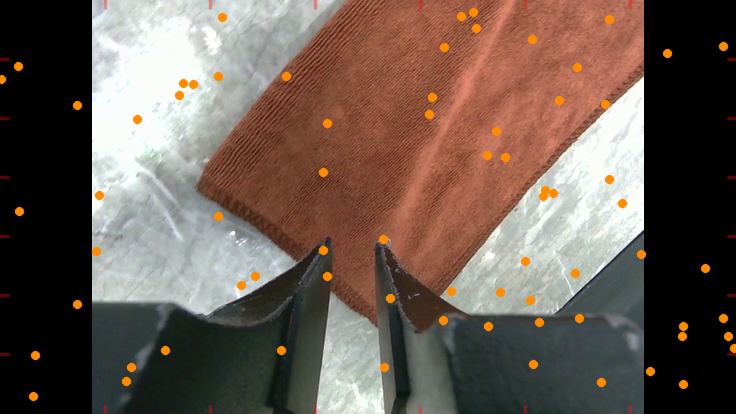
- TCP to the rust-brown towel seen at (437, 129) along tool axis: 6.0 cm
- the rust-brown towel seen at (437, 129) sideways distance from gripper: right by 4.1 cm
